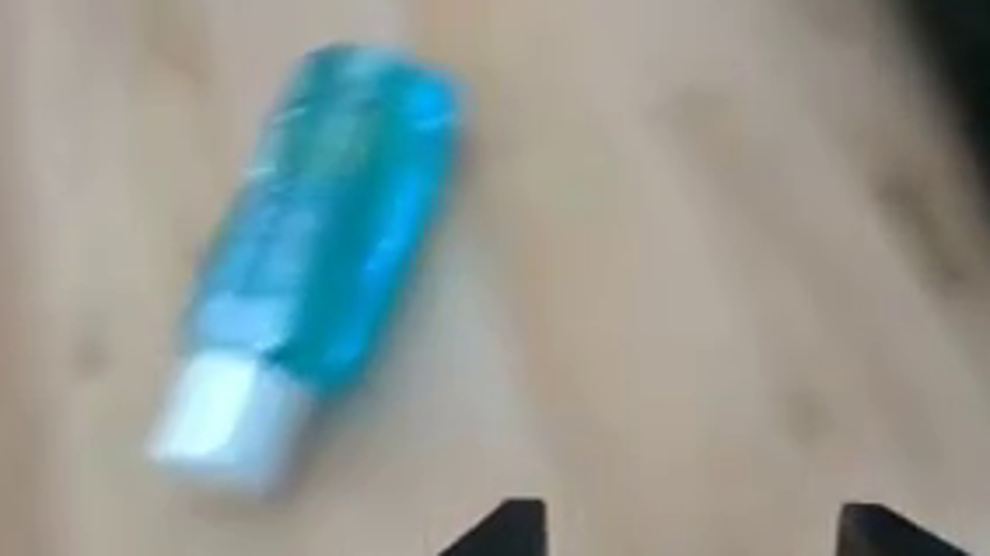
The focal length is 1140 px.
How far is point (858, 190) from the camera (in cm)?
22.2
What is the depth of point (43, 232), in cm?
24.5
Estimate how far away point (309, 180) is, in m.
0.218
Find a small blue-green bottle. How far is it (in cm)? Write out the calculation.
Position in the image: (316, 246)
Opposite edges: (208, 481), (405, 59)
Size in the image = sqrt((405 - 208)^2 + (481 - 59)^2) = 466 px
Real size: about 9.3 cm
Depth = focal length * real size / size in the image = 1140 * 9.3 / 466 = 22.8 cm
